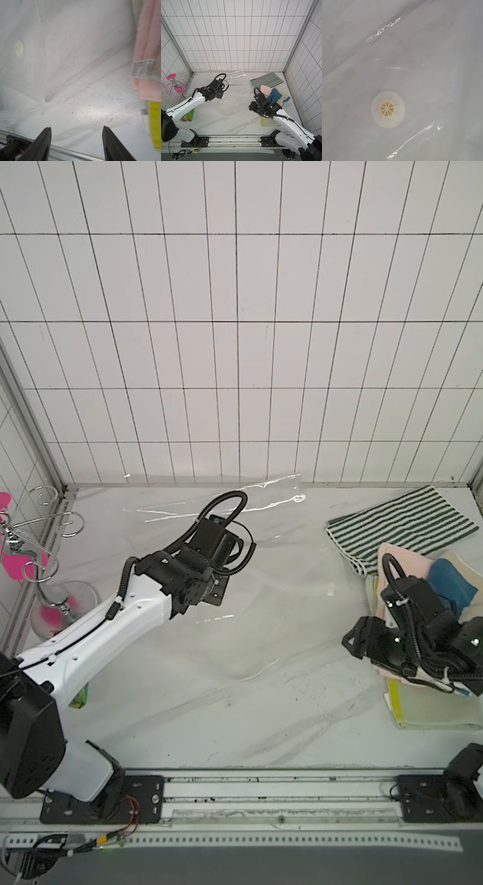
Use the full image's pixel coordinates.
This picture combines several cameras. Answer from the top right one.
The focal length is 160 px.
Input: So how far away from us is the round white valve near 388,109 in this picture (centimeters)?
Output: 25.0 cm.
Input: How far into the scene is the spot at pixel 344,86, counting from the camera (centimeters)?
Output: 25.8 cm.
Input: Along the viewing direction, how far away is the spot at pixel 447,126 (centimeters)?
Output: 24.5 cm.
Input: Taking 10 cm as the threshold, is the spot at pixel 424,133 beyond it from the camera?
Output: Yes.
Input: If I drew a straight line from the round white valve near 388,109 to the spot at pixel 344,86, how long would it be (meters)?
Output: 0.083 m.
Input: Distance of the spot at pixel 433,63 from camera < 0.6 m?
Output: Yes.
